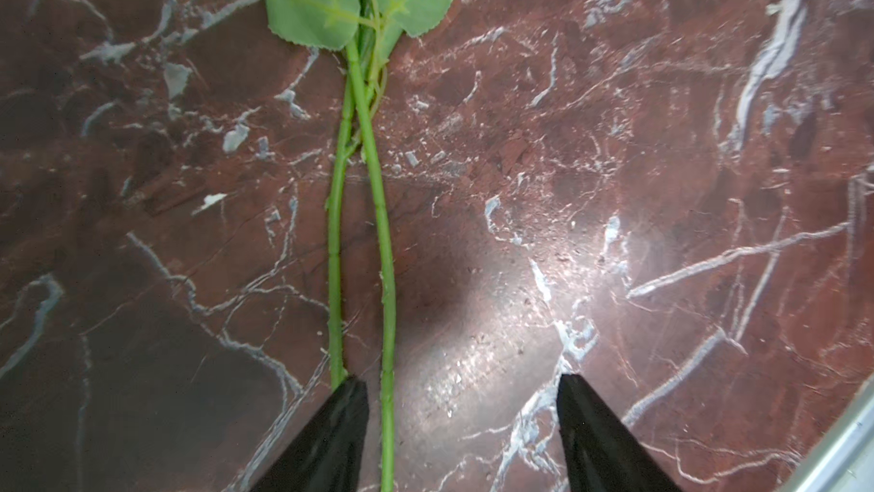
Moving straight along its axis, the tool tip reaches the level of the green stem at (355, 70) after 8.0 cm.
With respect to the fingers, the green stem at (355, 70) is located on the left.
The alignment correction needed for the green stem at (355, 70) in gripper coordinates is 4.4 cm to the left and 7.4 cm up.
